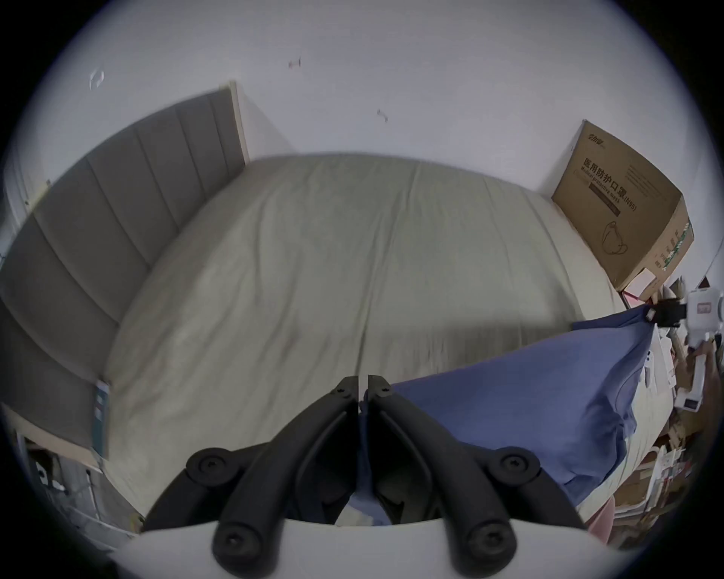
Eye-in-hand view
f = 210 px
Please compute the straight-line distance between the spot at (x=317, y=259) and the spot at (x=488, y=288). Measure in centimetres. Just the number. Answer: 33.3
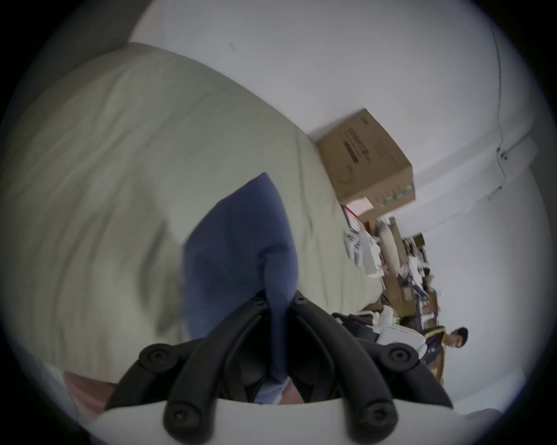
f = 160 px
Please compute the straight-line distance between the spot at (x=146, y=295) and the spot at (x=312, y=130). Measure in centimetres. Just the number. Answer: 133.0
